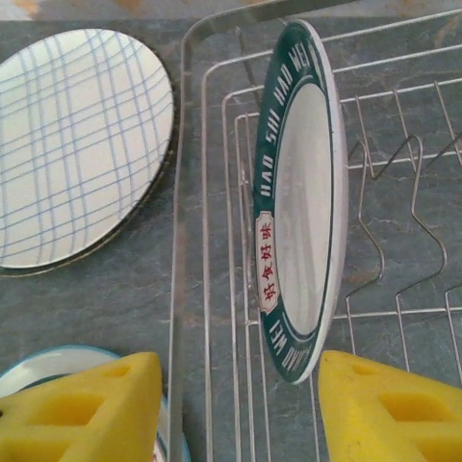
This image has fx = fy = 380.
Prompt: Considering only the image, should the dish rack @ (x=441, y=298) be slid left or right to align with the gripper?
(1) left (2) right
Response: (1) left

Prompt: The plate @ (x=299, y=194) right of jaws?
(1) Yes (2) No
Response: (1) Yes

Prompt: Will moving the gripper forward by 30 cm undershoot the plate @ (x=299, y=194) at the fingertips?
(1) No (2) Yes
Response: (1) No

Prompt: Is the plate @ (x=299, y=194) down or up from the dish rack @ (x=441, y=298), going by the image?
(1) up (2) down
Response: (1) up

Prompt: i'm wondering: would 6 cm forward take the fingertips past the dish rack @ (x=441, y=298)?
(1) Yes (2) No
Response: (2) No

